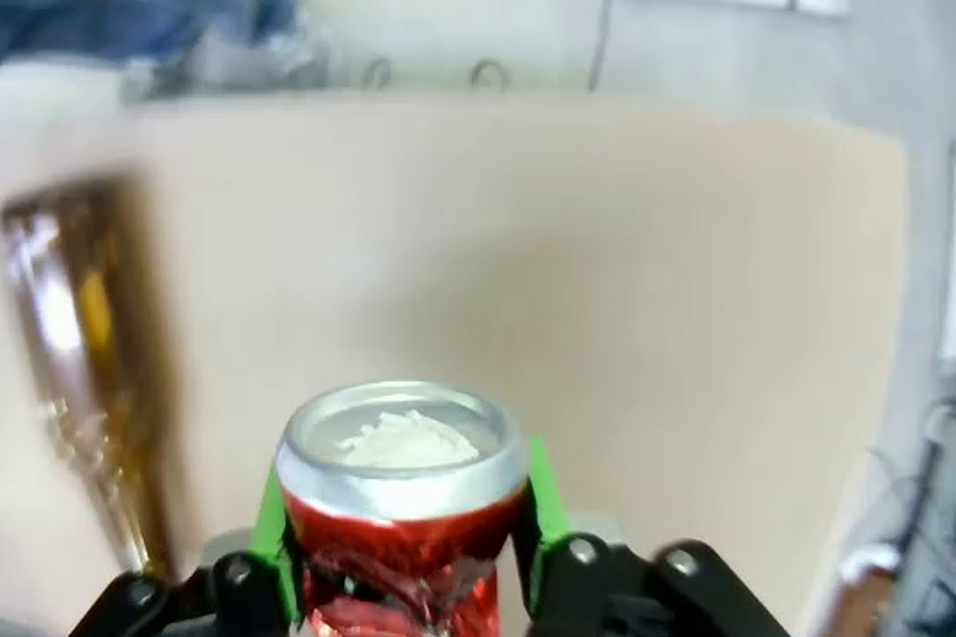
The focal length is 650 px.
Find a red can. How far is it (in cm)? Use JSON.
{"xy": [401, 524], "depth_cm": 10.9}
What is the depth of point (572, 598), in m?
0.089
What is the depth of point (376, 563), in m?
0.114
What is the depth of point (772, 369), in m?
0.248
